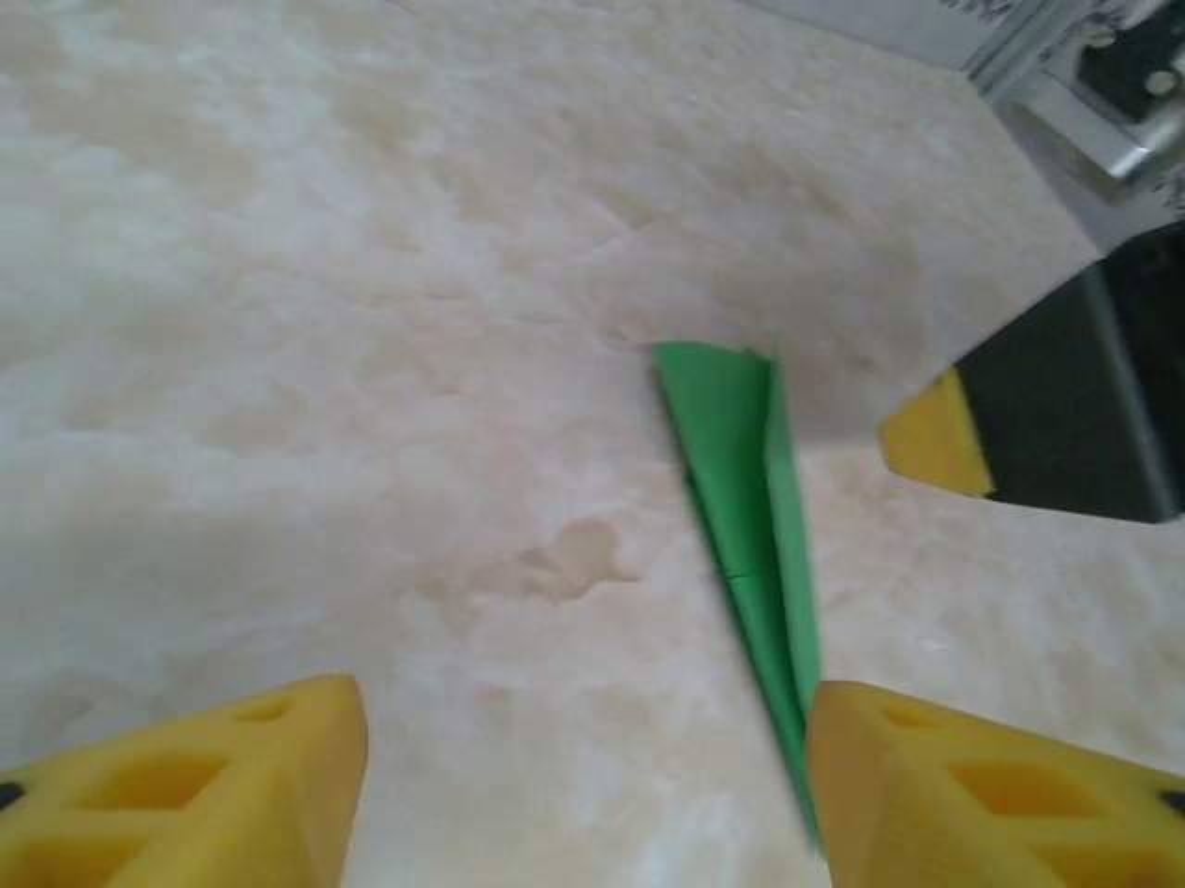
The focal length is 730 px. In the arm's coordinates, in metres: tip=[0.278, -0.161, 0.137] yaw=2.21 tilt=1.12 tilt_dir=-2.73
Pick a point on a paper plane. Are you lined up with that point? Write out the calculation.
Paper plane: pixel (750, 537)
Going straight down, the gripper lands at: (375, 835)
Gap right in the image: about 0.122 m
Gap up in the image: about 0.109 m
Image right, in the arm's axes = (cos(yaw), sin(yaw)) = (cos(2.21), sin(2.21)) = (-0.597, 0.803)
Image up, in the arm's axes = (-sin(yaw), cos(yaw)) = (-0.803, -0.597)
Move = gap right * image right + gap up * image up = 0.122 * (-0.597, 0.803) + 0.109 * (-0.803, -0.597) = (-0.160, 0.033) m
New position = tip + move = (0.278, -0.161) + (-0.160, 0.033) = (0.118, -0.128) m
Distance to move = sqrt((-0.160)^2 + 0.033^2) = 0.163 m
Lined up (within 0.02 m)? 0.163 >= 0.02, so no
